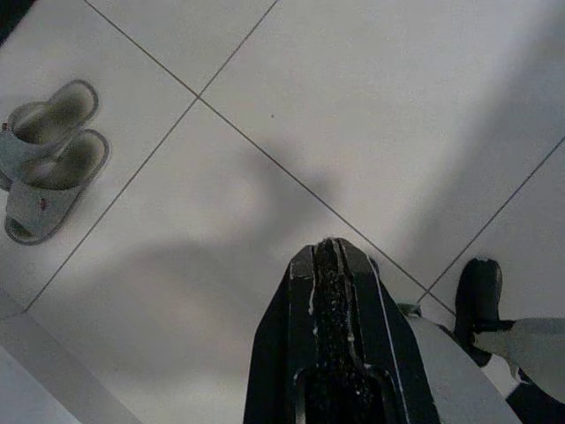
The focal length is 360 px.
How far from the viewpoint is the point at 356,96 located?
0.684 metres

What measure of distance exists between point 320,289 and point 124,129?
2.449ft

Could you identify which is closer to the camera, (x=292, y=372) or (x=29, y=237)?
(x=292, y=372)

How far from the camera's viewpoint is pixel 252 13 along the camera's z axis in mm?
705

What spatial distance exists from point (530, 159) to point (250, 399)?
2.541 ft

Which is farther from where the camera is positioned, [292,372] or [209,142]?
[209,142]

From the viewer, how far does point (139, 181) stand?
72.1cm

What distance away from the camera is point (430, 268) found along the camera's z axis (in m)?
0.689

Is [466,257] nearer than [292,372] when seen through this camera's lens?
No

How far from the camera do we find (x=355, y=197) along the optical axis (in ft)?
2.264

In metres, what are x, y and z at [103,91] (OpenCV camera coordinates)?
(-0.372, -0.249, 0.728)

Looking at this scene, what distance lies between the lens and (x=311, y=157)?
27.50 inches

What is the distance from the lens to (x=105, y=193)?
0.717 m

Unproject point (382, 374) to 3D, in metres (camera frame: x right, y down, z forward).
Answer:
(0.017, 0.029, 0.065)

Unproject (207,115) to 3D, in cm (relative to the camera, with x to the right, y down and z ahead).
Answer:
(-15.7, -19.7, 71.8)

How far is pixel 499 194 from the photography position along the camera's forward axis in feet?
2.233

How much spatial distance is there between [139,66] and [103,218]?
0.316m

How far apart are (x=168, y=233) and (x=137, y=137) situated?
0.202 meters

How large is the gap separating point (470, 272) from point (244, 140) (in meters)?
0.497

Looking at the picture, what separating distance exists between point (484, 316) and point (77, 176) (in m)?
0.813

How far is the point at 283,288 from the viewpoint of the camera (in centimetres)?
8.5
